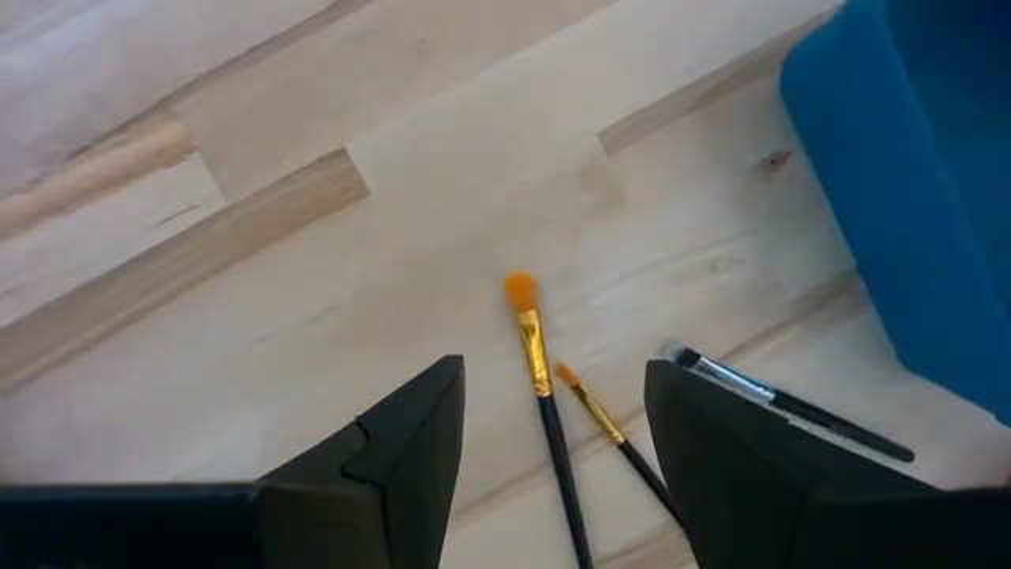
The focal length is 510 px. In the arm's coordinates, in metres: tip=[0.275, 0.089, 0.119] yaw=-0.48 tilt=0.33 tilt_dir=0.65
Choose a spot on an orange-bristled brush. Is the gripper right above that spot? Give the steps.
Orange-bristled brush: pixel (522, 285)
Spot straight below the gripper: (496, 320)
Error right in the image ≈ 0.011 m
Error up in the image ≈ 0.015 m
Image right, in the arm's axes = (cos(yaw), sin(yaw)) = (cos(-0.48), sin(-0.48)) = (0.887, -0.462)
Image up, in the arm's axes = (-sin(yaw), cos(yaw)) = (0.462, 0.887)
Move = error right × image right + error up × image up = 0.011 × (0.887, -0.462) + 0.015 × (0.462, 0.887) = (0.017, 0.008) m
New position = tip + move = (0.275, 0.089) + (0.017, 0.008) = (0.292, 0.097) m
Distance to move = √(0.017² + 0.008²) = 0.019 m
Lined up (within 0.02 m)? 0.019 < 0.02, so yes
